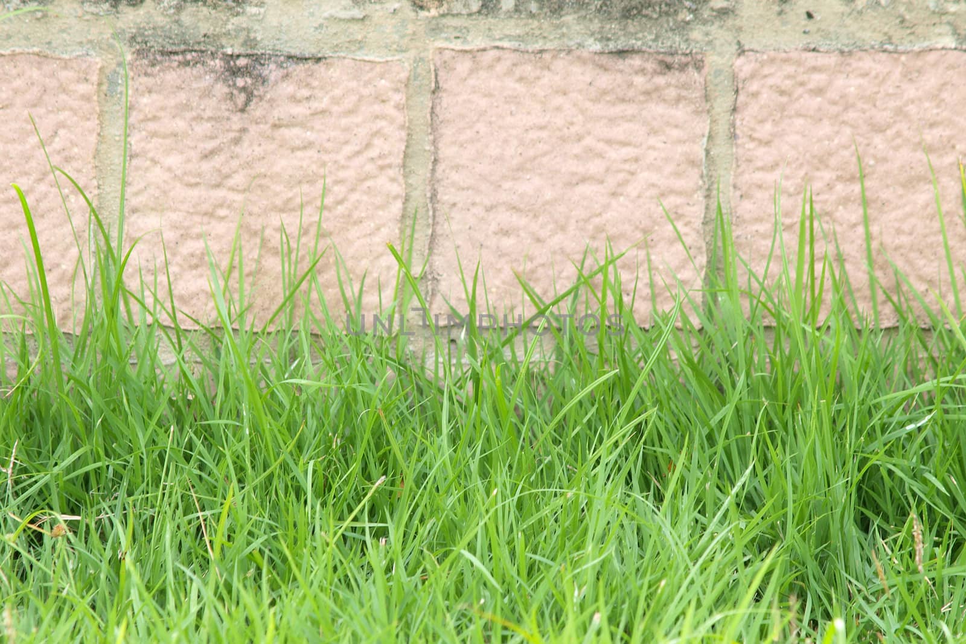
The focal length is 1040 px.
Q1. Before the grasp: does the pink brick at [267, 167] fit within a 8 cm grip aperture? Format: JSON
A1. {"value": false}

